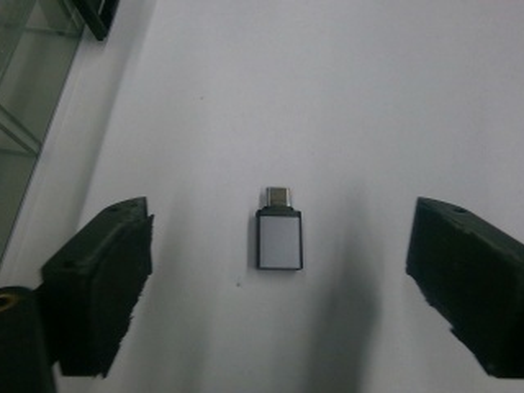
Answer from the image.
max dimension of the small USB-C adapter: 0.03 m.
